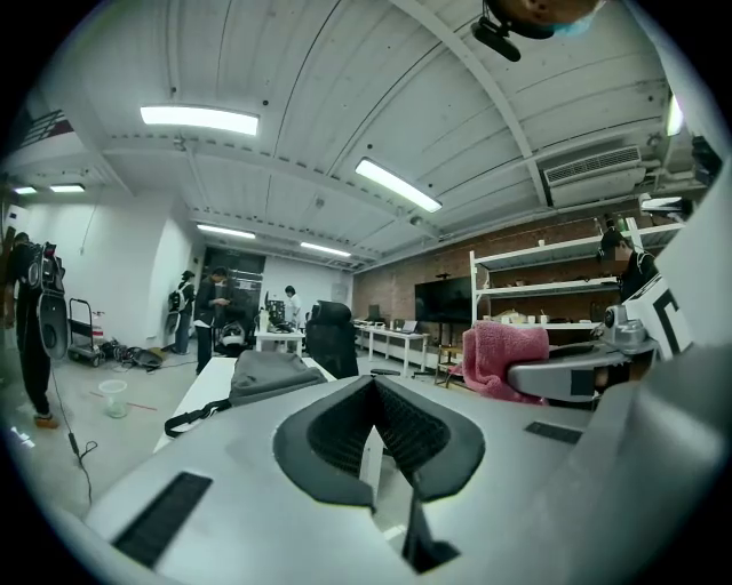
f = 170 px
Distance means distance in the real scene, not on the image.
how far between the spot at pixel x=329, y=328 and the spot at pixel x=427, y=331
roughly 262 centimetres
Give me the range from the camera to the spot at pixel x=339, y=328.
The depth is 133 centimetres.
Out of the spot at pixel x=251, y=328 and the spot at pixel x=329, y=328, which one is the farther away?
The farther one is the spot at pixel x=251, y=328.
Which is nearer to us in this shot, the spot at pixel x=335, y=243 or the spot at pixel x=420, y=159?
The spot at pixel x=420, y=159 is the nearer one.
The spot at pixel x=335, y=243 from the spot at pixel x=251, y=328, distance?
277 centimetres or so.
What depth does the camera see the spot at pixel x=228, y=313 at?
Roughly 240 centimetres from the viewpoint.
Compute the depth of the spot at pixel x=427, y=331 in camera coordinates.
It's 337 centimetres away.
Compute the norm of the vector from the spot at pixel x=420, y=159 to the spot at pixel x=228, y=313.
Approximately 360 centimetres.
